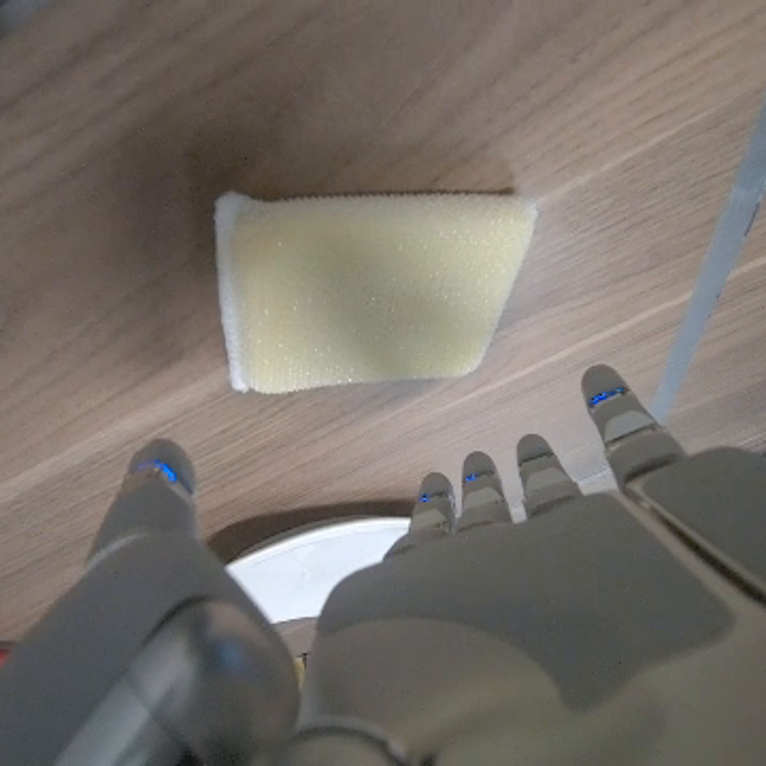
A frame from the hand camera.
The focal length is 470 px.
* **the pale yellow sponge_width:** 2.7 inches.
* **real length of the pale yellow sponge:** 4.1 inches.
* **depth at the pale yellow sponge:** 6.3 inches.
